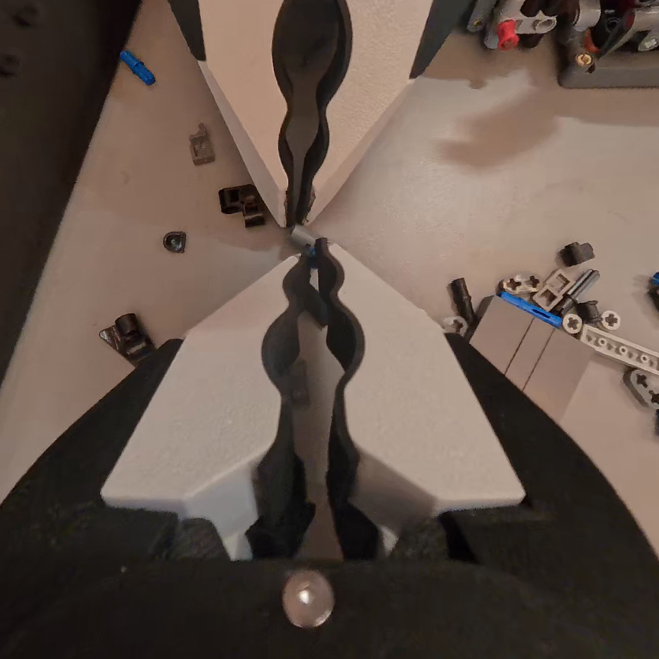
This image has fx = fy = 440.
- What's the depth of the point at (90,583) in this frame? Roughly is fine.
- 0.06 m or so.
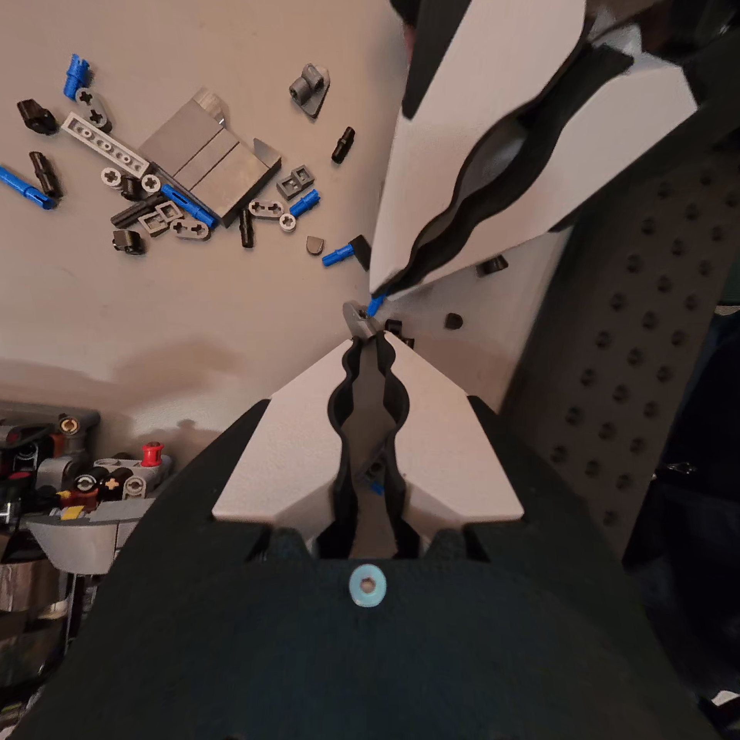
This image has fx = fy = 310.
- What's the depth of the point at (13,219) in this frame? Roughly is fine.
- 0.13 m or so.
